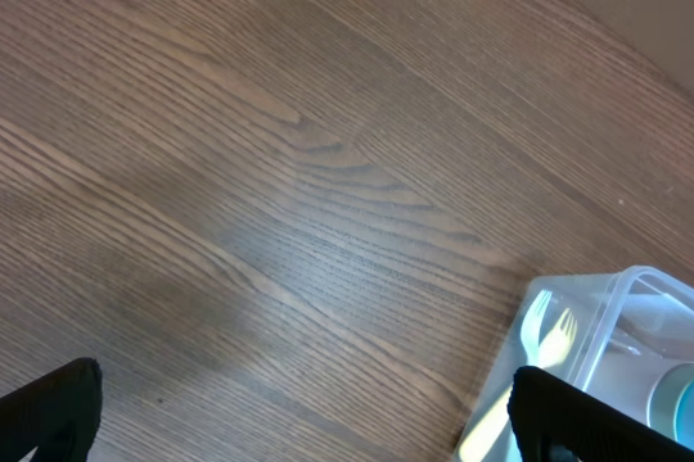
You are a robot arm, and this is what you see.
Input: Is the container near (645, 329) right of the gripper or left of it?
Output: right
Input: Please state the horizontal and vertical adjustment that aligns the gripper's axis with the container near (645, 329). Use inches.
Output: right: 11.7 and down: 6.4
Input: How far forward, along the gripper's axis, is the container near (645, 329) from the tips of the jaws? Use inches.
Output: 8.6
